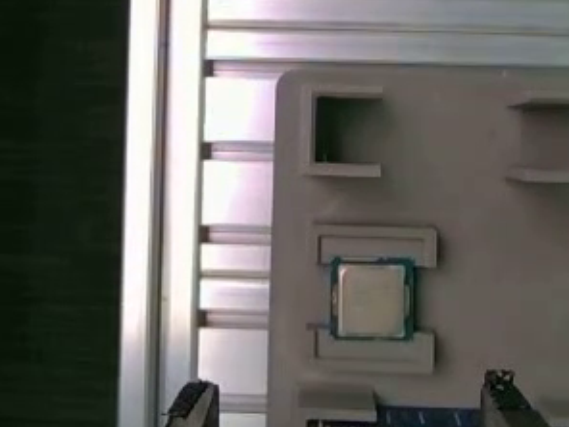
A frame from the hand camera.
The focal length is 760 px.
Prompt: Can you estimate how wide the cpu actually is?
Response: 1.5 in

